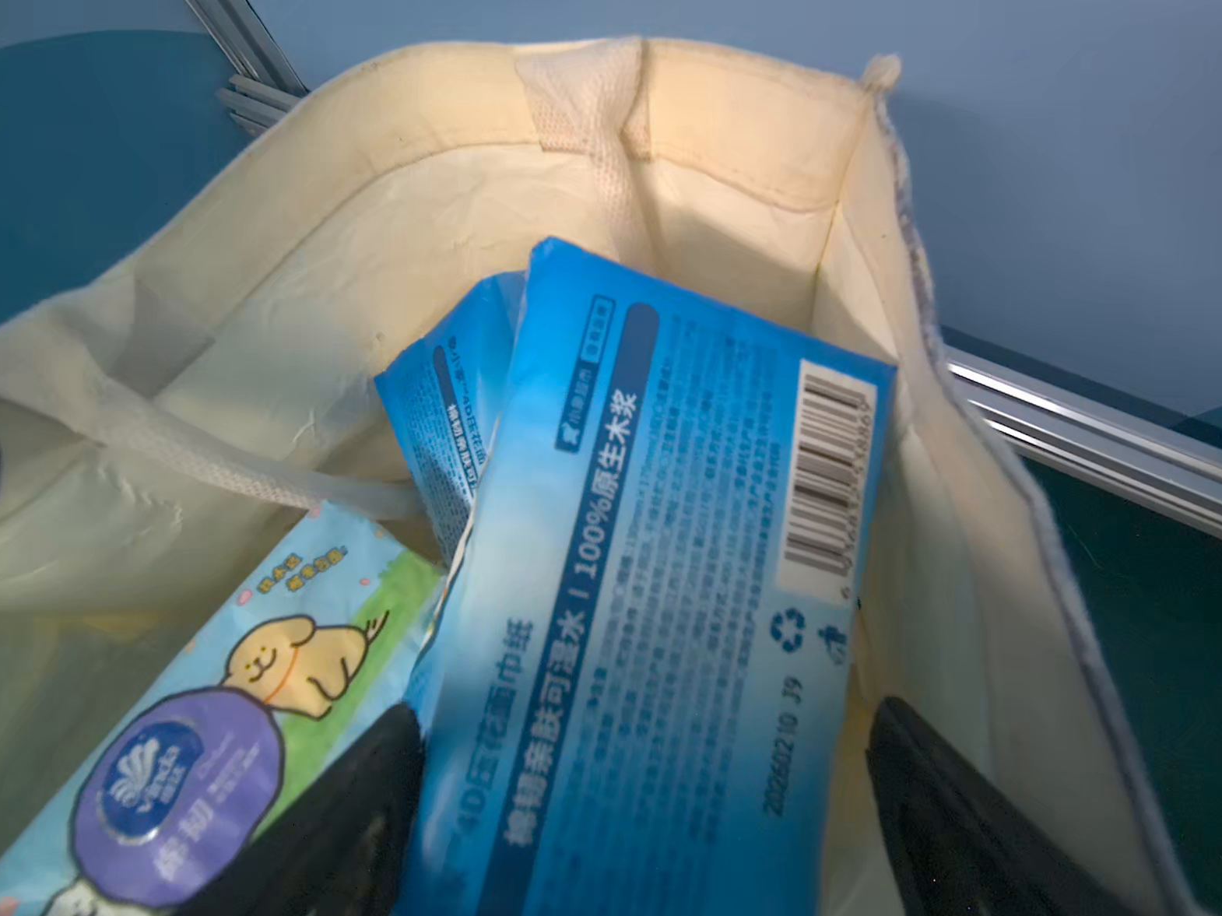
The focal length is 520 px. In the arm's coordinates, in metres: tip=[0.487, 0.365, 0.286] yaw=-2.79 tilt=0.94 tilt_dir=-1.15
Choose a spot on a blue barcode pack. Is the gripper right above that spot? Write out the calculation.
Blue barcode pack: pixel (652, 566)
Spot straight below the gripper: (630, 751)
Offset right in the picture ≈ 0.005 m
Offset up in the picture ≈ 0.029 m
Picture right, in the arm's axes = (cos(yaw), sin(yaw)) = (cos(-2.79), sin(-2.79)) = (-0.939, -0.344)
Picture up, in the arm's axes = (-sin(yaw), cos(yaw)) = (0.344, -0.939)
Move = offset right × picture right + offset up × picture up = 0.005 × (-0.939, -0.344) + 0.029 × (0.344, -0.939) = (0.005, -0.029) m
Target = tip + move = (0.487, 0.365) + (0.005, -0.029) = (0.492, 0.336) m
Distance to move = √(0.005² + (-0.029)²) = 0.029 m
Lined up (within 0.02 m)? 0.029 ≥ 0.02, so no
